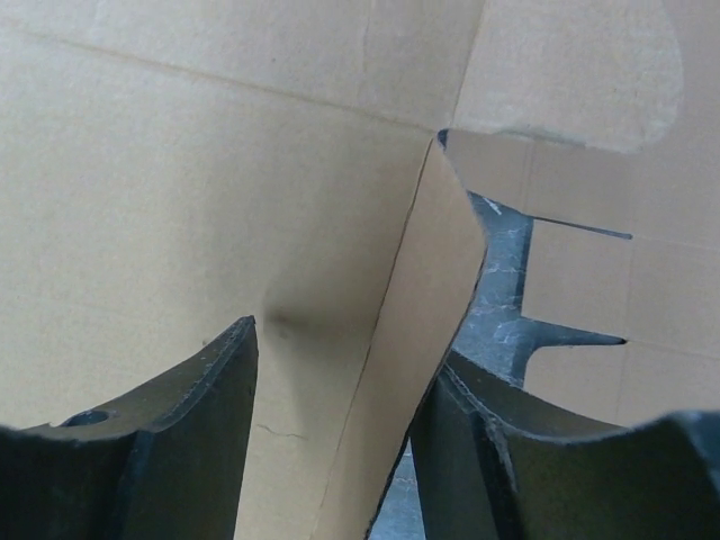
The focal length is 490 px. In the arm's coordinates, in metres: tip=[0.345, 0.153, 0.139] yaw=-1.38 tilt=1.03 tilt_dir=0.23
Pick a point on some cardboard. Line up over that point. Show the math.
Cardboard: pixel (708, 196)
Going straight down, the gripper lands at: (343, 333)
Error right in the image ≈ 0.204 m
Error up in the image ≈ 0.077 m
Image right, in the arm's axes = (cos(yaw), sin(yaw)) = (cos(-1.38), sin(-1.38)) = (0.190, -0.982)
Image up, in the arm's axes = (-sin(yaw), cos(yaw)) = (0.982, 0.190)
Move = error right × image right + error up × image up = 0.204 × (0.190, -0.982) + 0.077 × (0.982, 0.190) = (0.114, -0.186) m
Target = tip + move = (0.345, 0.153) + (0.114, -0.186) = (0.459, -0.033) m
Distance to move = √(0.114² + (-0.186)²) = 0.218 m
Already lined up (within 0.02 m)? 0.218 ≥ 0.02, so no
